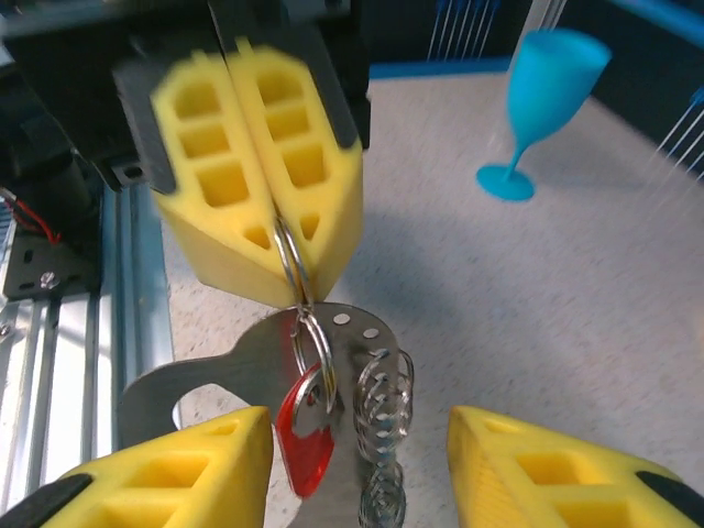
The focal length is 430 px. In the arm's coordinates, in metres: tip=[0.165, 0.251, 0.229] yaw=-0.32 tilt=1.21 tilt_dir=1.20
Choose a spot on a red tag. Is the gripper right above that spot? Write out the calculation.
Red tag: pixel (306, 455)
Spot straight below the gripper: (344, 477)
Gap right in the image ≈ -0.012 m
Gap up in the image ≈ 0.000 m
Image right, in the arm's axes = (cos(yaw), sin(yaw)) = (cos(-0.32), sin(-0.32)) = (0.949, -0.315)
Image up, in the arm's axes = (-sin(yaw), cos(yaw)) = (0.315, 0.949)
Move = gap right * image right + gap up * image up = -0.012 * (0.949, -0.315) + 0.000 * (0.315, 0.949) = (-0.011, 0.004) m
New position = tip + move = (0.165, 0.251) + (-0.011, 0.004) = (0.154, 0.255) m
Distance to move = sqrt((-0.011)^2 + 0.004^2) = 0.012 m
Lined up (within 0.02 m)? 0.012 < 0.02, so yes
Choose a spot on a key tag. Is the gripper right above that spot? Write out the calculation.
Key tag: pixel (304, 431)
Spot straight below the gripper: (344, 477)
Gap right in the image ≈ -0.012 m
Gap up in the image ≈ 0.004 m
Image right, in the arm's axes = (cos(yaw), sin(yaw)) = (cos(-0.32), sin(-0.32)) = (0.949, -0.315)
Image up, in the arm's axes = (-sin(yaw), cos(yaw)) = (0.315, 0.949)
Move = gap right * image right + gap up * image up = -0.012 * (0.949, -0.315) + 0.004 * (0.315, 0.949) = (-0.010, 0.008) m
New position = tip + move = (0.165, 0.251) + (-0.010, 0.008) = (0.155, 0.259) m
Distance to move = sqrt((-0.010)^2 + 0.008^2) = 0.013 m
Lined up (within 0.02 m)? 0.013 < 0.02, so yes
